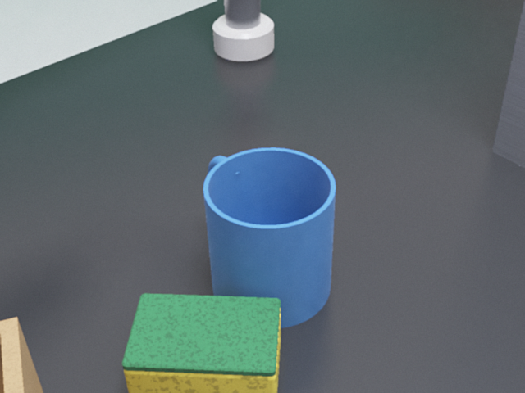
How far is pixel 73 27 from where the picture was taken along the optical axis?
2.463 meters

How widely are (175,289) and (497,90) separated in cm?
42.0

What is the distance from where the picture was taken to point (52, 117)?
73.2cm

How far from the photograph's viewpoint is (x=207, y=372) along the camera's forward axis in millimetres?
435

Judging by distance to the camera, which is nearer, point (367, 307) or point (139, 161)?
point (367, 307)

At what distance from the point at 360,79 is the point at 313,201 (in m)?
0.296

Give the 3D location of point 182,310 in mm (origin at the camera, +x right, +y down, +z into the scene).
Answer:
(-52, 75, 471)

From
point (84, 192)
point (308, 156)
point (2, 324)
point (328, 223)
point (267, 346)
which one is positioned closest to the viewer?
point (2, 324)

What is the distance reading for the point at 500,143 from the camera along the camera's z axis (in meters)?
0.656

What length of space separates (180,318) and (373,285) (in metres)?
0.154

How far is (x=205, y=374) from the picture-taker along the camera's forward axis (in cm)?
43.9

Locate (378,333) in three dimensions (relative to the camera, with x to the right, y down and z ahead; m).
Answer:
(0.081, 0.096, 0.499)

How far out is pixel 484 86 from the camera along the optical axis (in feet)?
2.497

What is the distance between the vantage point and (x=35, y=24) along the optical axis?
2.486 metres

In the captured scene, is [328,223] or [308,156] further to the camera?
[308,156]

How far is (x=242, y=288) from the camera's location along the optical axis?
1.595 feet

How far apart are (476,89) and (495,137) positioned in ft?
0.380
